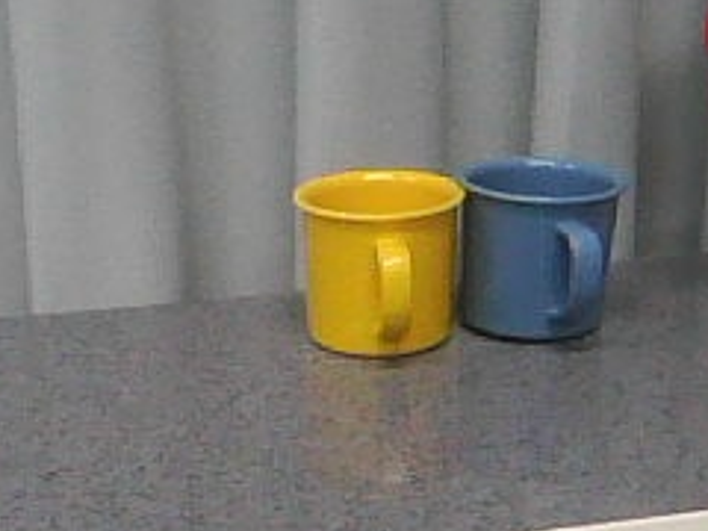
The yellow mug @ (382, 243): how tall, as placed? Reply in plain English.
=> It's 0.068 meters tall.
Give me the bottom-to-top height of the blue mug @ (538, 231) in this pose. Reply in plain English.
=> It stands 0.070 meters high.
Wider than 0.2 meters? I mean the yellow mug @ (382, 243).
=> No
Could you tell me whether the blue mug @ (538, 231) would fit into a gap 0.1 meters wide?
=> Yes
